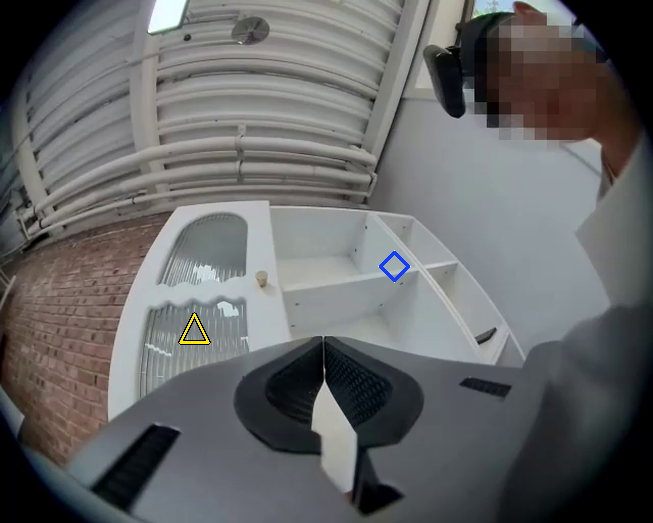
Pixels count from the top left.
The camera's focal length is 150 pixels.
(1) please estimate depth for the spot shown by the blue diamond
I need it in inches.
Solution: 19.6
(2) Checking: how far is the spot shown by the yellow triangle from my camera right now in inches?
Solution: 7.1
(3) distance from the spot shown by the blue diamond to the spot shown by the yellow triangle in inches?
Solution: 21.5
